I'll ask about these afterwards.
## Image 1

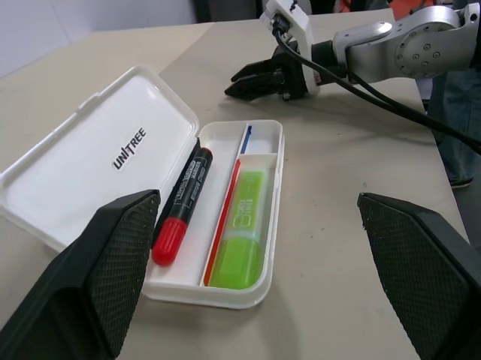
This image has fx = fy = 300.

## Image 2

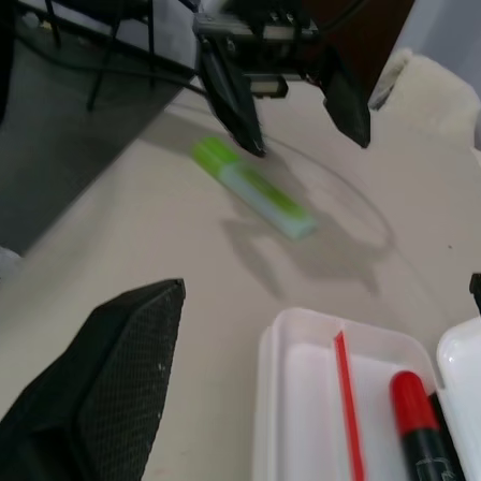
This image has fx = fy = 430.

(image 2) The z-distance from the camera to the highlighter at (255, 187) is 12.2 inches.
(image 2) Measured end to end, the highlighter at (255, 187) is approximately 4.3 inches.
